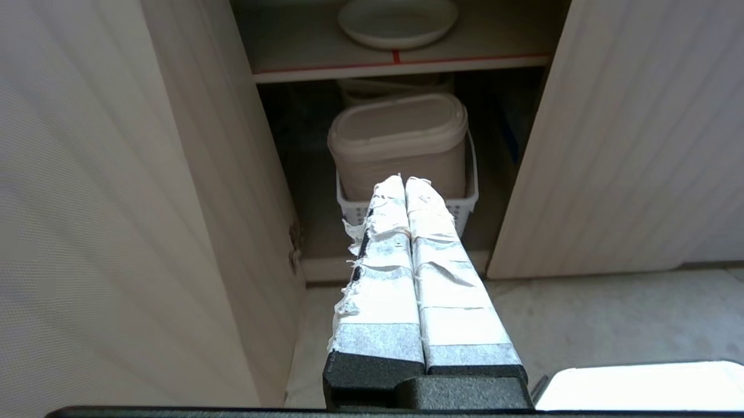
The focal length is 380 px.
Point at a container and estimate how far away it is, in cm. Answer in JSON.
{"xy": [399, 135], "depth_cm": 60.5}
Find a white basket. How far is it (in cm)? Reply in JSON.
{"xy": [461, 206], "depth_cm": 67.7}
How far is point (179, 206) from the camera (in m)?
0.359
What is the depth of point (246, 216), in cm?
51.0
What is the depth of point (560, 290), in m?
0.826
